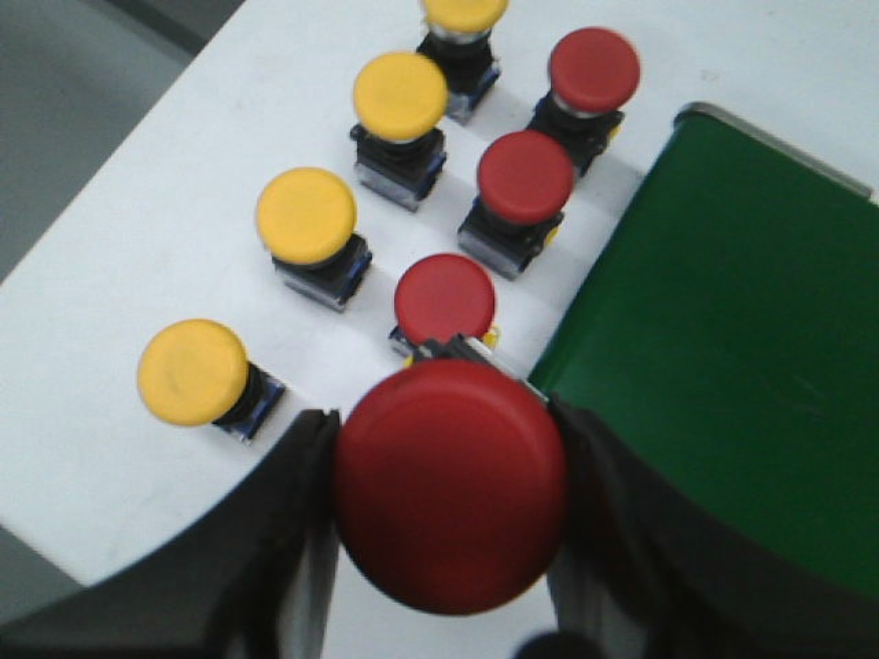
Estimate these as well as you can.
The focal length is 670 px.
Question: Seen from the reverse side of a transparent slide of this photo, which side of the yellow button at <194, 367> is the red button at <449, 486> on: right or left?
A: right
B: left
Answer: B

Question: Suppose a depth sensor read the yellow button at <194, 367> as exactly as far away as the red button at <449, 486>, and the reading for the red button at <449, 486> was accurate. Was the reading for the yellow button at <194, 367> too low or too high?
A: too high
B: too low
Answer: B

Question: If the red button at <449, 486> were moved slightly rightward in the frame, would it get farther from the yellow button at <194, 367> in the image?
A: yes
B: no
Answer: A

